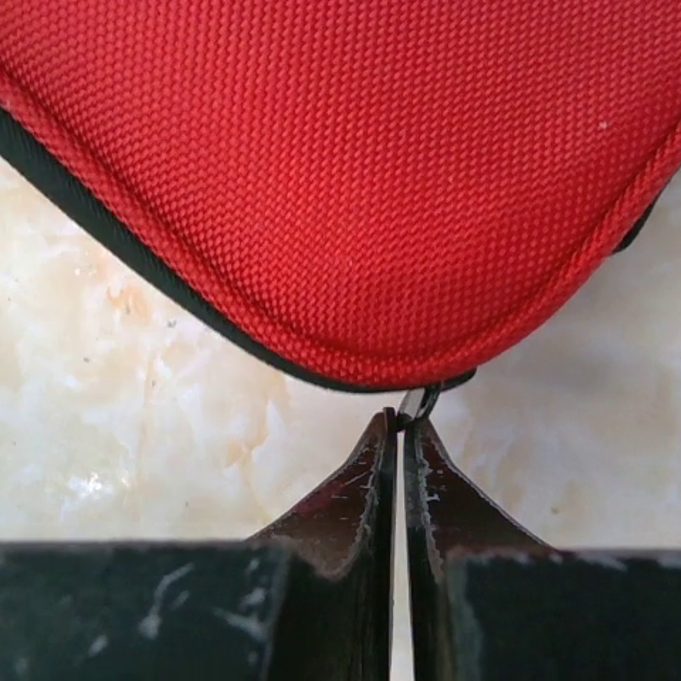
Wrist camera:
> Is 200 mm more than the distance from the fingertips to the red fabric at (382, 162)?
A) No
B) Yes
B
